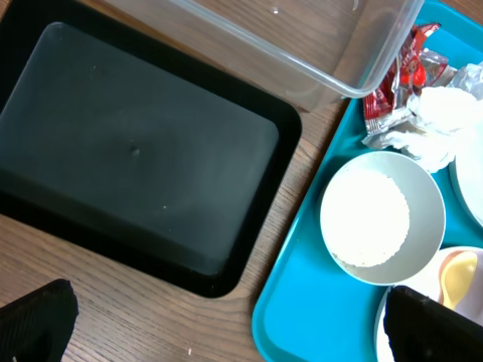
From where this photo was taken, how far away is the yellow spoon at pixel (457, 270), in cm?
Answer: 33.9 cm.
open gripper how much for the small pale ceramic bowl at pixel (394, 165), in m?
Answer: 0.115 m.
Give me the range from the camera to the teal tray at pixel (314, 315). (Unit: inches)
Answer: 12.9 in.
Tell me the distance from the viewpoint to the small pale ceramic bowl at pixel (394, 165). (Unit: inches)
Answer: 12.3 in.
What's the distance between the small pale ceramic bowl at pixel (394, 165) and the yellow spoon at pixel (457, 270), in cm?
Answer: 13.8 cm.
